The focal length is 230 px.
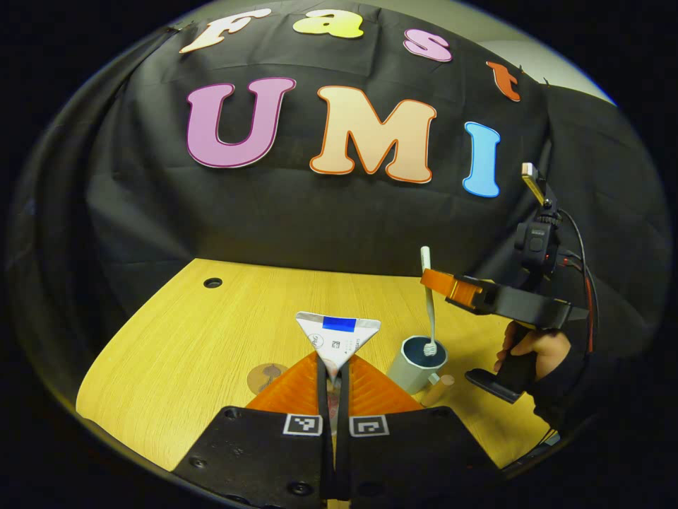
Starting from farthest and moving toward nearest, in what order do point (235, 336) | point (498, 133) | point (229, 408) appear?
point (498, 133) → point (235, 336) → point (229, 408)

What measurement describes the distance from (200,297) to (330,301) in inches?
13.09

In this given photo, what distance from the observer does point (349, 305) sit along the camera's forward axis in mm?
548

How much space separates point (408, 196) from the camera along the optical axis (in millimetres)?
592

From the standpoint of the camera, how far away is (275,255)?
0.67 meters

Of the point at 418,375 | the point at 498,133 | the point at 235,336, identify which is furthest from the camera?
the point at 498,133

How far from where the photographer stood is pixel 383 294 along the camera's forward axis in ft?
2.01

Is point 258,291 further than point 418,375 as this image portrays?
Yes

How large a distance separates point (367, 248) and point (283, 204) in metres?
0.28

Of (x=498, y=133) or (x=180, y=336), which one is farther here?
(x=498, y=133)

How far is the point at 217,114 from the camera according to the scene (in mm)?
418

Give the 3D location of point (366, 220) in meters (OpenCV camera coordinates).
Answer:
(0.078, -0.109, 0.623)

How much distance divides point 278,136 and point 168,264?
0.58m

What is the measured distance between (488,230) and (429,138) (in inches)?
15.68

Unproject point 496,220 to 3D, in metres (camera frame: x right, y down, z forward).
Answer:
(0.543, -0.137, 0.633)

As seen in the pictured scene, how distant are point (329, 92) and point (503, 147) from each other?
1.827ft

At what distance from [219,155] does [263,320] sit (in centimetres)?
48.7

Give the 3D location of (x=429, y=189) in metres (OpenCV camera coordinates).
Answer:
(0.255, -0.209, 0.582)

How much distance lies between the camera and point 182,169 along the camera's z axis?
48.5 centimetres

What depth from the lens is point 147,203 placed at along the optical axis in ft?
1.63

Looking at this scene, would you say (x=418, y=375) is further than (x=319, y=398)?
Yes

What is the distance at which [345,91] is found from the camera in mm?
435

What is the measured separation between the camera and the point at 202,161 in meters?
0.48
